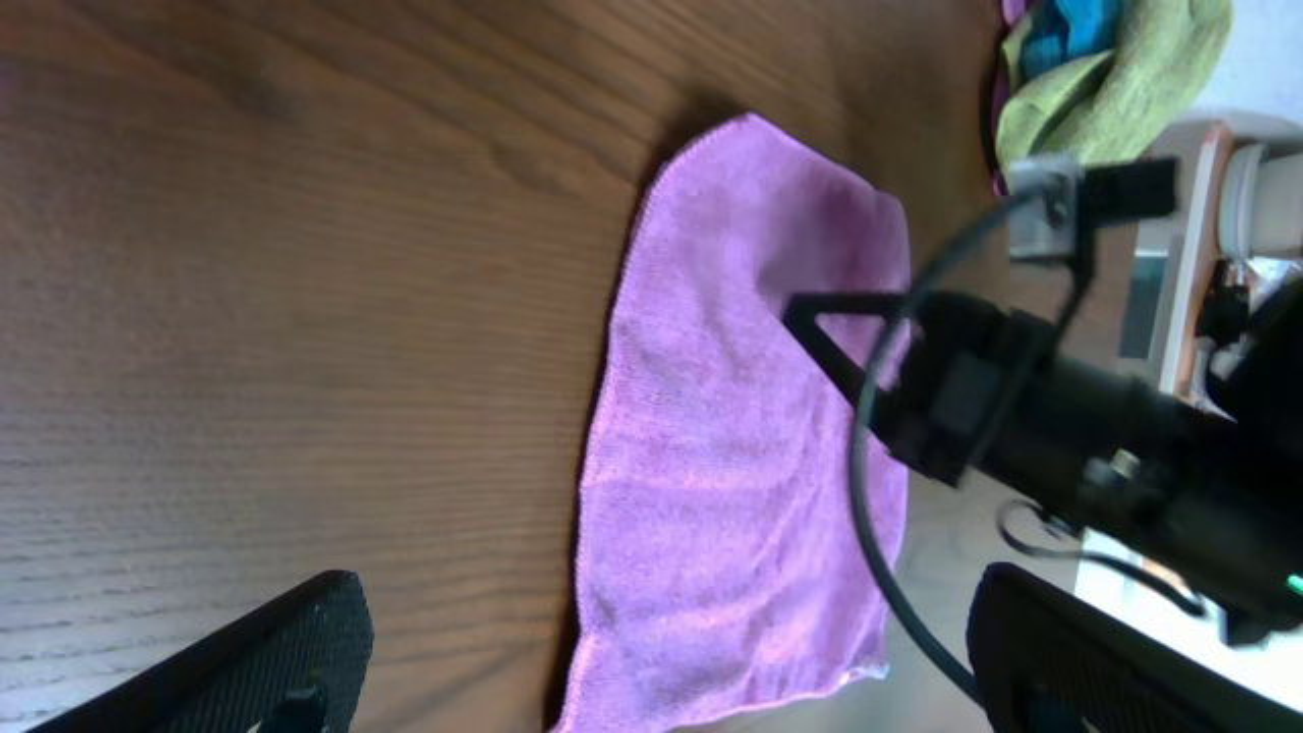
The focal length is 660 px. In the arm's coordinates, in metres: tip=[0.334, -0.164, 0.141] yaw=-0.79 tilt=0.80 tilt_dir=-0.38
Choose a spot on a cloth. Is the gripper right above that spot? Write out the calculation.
Cloth: pixel (729, 601)
Spot straight below the gripper: (318, 413)
Error right in the picture ≈ 0.195 m
Error up in the picture ≈ -0.133 m
Picture right, in the arm's axes = (cos(yaw), sin(yaw)) = (cos(-0.79), sin(-0.79)) = (0.704, -0.710)
Picture up, in the arm's axes = (-sin(yaw), cos(yaw)) = (0.710, 0.704)
Move = error right × picture right + error up × picture up = 0.195 × (0.704, -0.710) + (-0.133) × (0.710, 0.704) = (0.043, -0.232) m
Target = tip + move = (0.334, -0.164) + (0.043, -0.232) = (0.377, -0.396) m
Distance to move = √(0.043² + (-0.232)²) = 0.236 m
Lined up (within 0.02 m)? 0.236 ≥ 0.02, so no
